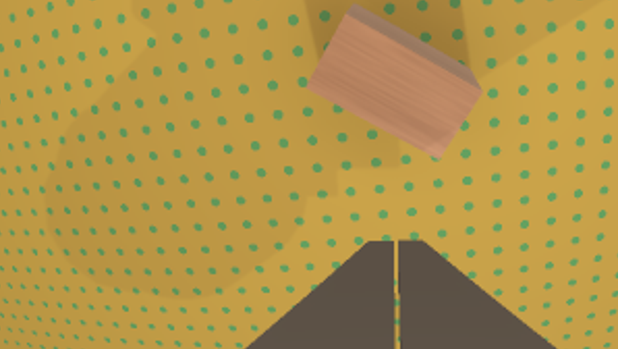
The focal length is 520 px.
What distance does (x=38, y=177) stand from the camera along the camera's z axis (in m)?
0.24

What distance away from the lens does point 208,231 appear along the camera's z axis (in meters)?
0.24

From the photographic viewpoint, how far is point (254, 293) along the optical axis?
9.89 inches

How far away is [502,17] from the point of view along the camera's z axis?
0.581 ft

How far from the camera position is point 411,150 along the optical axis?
20.6 centimetres

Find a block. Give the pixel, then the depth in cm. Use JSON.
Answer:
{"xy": [395, 82], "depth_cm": 16.3}
